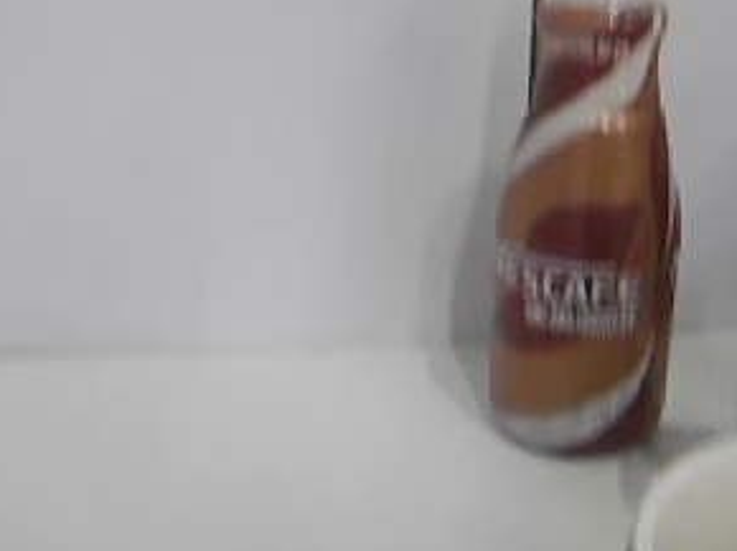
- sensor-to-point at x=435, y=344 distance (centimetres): 45
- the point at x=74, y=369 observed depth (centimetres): 43
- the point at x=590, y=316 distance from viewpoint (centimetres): 36
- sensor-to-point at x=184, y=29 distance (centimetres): 40
